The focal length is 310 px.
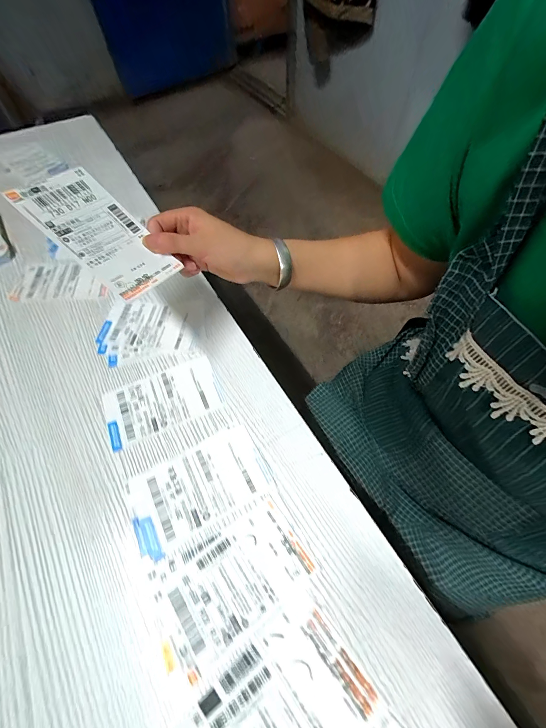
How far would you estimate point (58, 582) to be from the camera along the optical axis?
274 millimetres

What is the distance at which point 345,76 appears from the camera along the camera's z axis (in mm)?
1464

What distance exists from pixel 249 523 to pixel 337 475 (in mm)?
99

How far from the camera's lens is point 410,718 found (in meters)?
0.227

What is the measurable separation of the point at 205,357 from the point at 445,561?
0.363m

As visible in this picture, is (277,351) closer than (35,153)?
No

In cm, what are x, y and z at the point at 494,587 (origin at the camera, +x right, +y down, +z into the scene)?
(24.1, 24.3, 32.7)

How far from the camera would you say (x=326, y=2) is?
52.16 inches

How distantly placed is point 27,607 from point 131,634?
0.094m

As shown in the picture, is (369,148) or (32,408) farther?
(369,148)

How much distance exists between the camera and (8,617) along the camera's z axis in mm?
262

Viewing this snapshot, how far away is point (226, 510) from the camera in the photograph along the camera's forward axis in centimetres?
30.0

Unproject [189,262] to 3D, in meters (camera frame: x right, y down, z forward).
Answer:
(-0.088, -0.107, 0.334)

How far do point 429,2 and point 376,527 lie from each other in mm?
1735

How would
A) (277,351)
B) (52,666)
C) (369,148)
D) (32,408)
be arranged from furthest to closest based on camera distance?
(369,148) → (277,351) → (32,408) → (52,666)

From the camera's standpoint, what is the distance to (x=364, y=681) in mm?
237

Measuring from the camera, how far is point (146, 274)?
0.296 metres

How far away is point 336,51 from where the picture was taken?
1439mm

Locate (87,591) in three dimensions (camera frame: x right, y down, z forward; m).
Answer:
(-0.162, 0.199, 0.271)

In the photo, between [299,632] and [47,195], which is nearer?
[299,632]

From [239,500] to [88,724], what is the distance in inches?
7.30

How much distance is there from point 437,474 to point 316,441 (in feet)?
0.475

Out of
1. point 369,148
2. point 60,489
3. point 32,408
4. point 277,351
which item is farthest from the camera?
point 369,148
